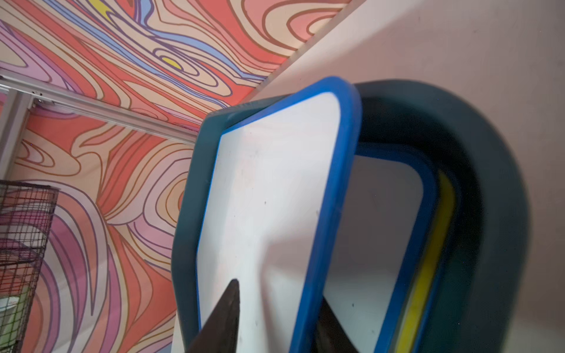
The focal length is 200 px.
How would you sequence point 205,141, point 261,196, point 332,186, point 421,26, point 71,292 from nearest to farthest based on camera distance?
point 332,186
point 261,196
point 421,26
point 205,141
point 71,292

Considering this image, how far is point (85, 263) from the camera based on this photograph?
1.478 ft

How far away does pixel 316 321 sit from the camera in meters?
0.069

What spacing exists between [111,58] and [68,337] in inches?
21.53

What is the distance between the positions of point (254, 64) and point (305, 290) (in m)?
0.340

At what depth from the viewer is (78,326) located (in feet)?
1.426

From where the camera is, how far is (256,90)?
0.376 metres

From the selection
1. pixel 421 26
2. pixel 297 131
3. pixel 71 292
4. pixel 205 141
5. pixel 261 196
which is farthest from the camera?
pixel 71 292

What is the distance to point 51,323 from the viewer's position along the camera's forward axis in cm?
41.3

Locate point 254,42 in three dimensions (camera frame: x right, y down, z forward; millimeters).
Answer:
(-28, -185, 293)

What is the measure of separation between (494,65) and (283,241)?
0.490ft

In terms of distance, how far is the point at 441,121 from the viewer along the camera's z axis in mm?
66

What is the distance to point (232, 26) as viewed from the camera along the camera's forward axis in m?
0.273

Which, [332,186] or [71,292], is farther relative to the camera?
[71,292]

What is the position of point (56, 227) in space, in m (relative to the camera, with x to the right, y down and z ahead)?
(-0.472, 0.104, 0.431)

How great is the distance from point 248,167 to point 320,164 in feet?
0.302

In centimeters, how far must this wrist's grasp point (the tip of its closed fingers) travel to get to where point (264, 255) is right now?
1.6

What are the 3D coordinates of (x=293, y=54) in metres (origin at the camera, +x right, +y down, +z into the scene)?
(0.031, -0.171, 0.297)

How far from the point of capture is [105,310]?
46.1cm

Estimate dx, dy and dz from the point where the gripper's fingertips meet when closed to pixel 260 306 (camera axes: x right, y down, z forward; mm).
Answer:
(-7, 10, 5)

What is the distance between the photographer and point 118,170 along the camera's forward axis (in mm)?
502

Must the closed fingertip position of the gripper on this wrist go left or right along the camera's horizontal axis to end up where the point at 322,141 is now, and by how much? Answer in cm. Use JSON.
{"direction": "right", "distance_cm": 1.8}

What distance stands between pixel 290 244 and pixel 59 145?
24.30 inches

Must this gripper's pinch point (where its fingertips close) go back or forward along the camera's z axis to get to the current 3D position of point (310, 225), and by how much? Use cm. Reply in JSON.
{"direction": "back", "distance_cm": 2.0}

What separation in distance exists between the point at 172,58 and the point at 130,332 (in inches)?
23.19

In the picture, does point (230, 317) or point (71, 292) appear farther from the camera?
point (71, 292)

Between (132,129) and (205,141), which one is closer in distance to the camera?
(205,141)
